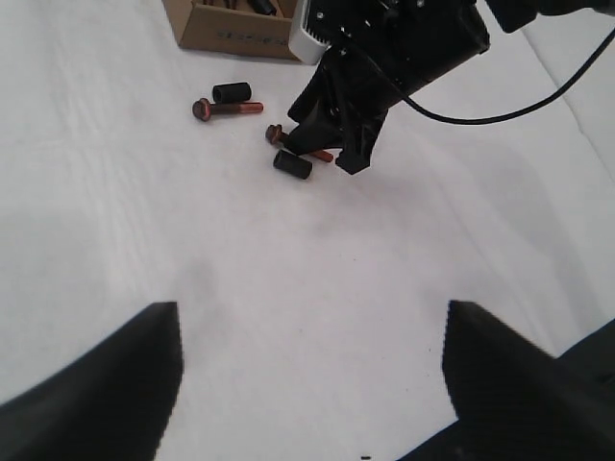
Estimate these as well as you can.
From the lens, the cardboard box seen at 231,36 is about 18 inches away.
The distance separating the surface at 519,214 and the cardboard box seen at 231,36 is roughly 16 inches.
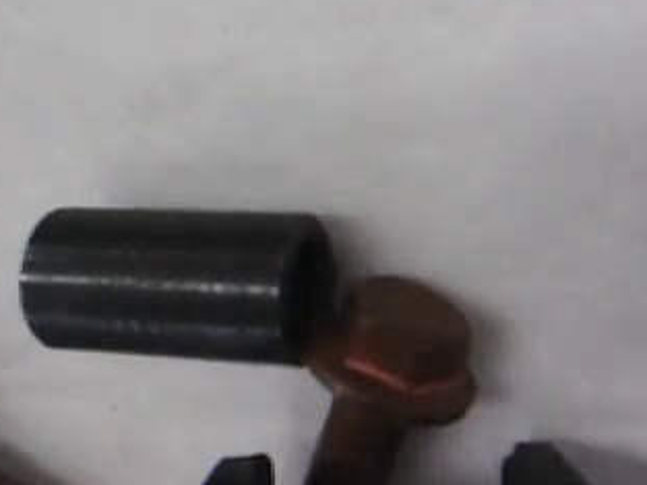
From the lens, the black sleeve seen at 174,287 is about 5 inches away.
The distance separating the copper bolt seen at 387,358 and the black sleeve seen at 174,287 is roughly 1 inch.
